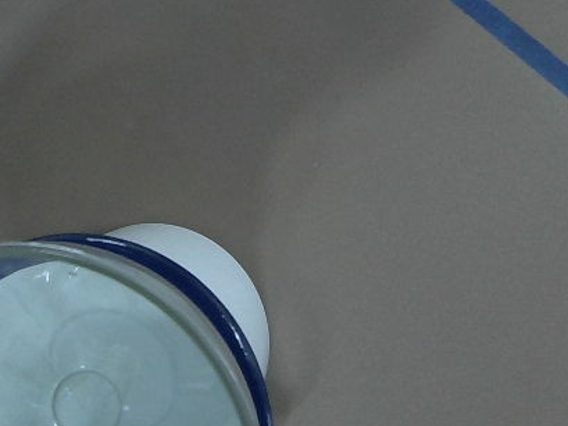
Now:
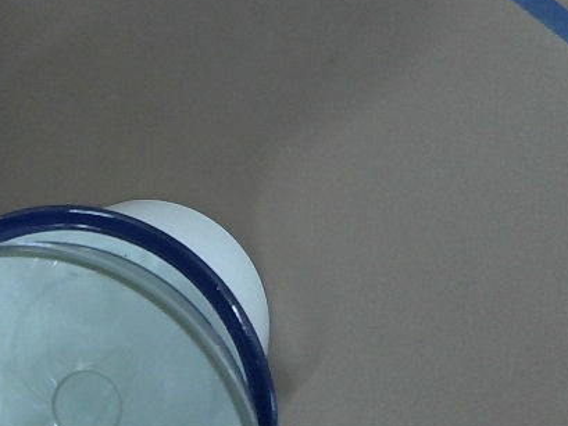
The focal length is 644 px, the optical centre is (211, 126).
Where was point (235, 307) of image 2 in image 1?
[238, 333]
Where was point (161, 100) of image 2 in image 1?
[175, 130]
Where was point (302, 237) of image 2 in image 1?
[303, 265]
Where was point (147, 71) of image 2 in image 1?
[163, 102]
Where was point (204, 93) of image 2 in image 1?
[216, 125]
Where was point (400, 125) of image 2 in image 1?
[399, 163]
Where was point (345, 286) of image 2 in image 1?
[342, 313]
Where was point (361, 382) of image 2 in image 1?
[355, 405]
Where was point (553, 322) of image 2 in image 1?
[539, 356]
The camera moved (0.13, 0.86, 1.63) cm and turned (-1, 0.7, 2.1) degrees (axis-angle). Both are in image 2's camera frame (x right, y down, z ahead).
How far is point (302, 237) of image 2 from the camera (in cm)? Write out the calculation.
Match in image 1: (303, 265)
Lens distortion: small
Without the rotation = (303, 265) rotated by (1, -0.7, -2.1) degrees = (299, 250)
Disparity in y = 250 - 237 = 13 px
Pixels from centre = 250 - 126 = 124 px
Depth = (focal length * move down - pixels from centre * move ahead) / disparity = (644 * 0.86 - 124 * 1.63) / 13 = (553.84 - 202.12) / 13 = 351.72 / 13 = 27.1 cm
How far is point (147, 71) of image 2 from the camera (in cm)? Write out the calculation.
Match in image 1: (163, 102)
Lens distortion: small
Without the rotation = (163, 102) rotated by (1, -0.7, -2.1) degrees = (154, 93)
Disparity in y = 93 - 71 = 22 px
Pixels from centre = 93 - 126 = -33 px
Depth = (focal length * move down - pixels from centre * move ahead) / disparity = (644 * 0.86 - (-33) * 1.63) / 22 = (553.84 - (-53.79)) / 22 = 607.63 / 22 = 27.6 cm
